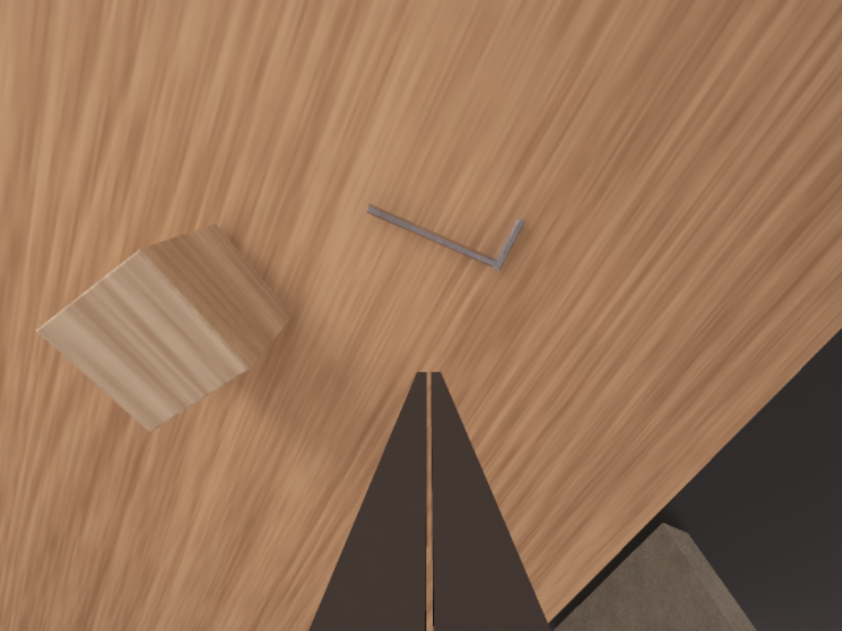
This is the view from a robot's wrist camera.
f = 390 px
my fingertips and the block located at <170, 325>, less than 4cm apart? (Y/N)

N.

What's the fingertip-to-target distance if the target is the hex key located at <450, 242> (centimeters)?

7.8cm.

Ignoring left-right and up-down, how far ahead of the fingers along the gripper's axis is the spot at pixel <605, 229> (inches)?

3.2in.

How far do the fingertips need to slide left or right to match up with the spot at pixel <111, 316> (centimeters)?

Left by 10.3cm.

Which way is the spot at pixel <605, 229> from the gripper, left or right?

Right.

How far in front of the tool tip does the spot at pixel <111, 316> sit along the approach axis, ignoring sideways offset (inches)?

1.0in.

